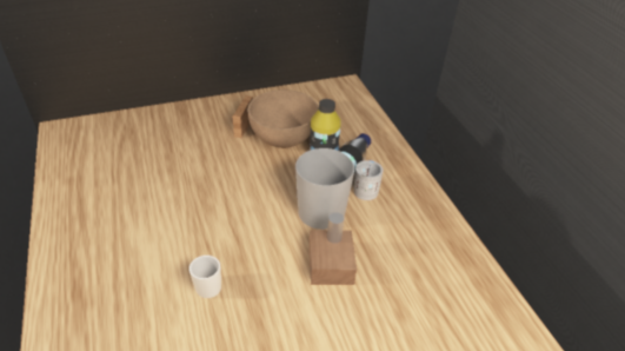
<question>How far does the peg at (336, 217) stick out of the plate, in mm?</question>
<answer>45</answer>
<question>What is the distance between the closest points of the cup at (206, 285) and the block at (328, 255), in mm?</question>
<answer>136</answer>
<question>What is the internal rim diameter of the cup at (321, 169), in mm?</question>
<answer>93</answer>
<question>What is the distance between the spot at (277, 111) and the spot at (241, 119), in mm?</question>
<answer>87</answer>
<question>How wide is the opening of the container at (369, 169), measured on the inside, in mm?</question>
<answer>41</answer>
